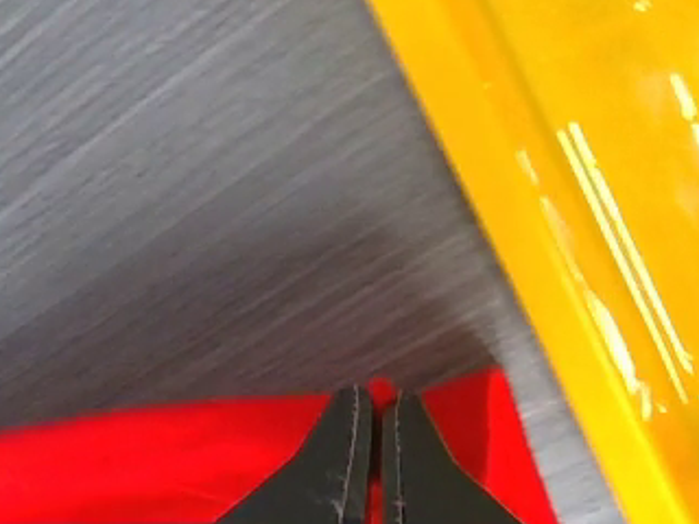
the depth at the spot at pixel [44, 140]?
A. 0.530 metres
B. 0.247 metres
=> B. 0.247 metres
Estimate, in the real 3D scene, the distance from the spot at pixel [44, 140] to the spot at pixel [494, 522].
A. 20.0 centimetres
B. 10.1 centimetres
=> A. 20.0 centimetres
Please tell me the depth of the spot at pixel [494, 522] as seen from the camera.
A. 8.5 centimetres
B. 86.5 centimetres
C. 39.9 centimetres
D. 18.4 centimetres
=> A. 8.5 centimetres
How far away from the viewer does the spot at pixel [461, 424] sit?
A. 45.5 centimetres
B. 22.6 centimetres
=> B. 22.6 centimetres
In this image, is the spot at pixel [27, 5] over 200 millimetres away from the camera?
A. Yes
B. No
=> A. Yes
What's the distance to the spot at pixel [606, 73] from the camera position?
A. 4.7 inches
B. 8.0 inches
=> B. 8.0 inches
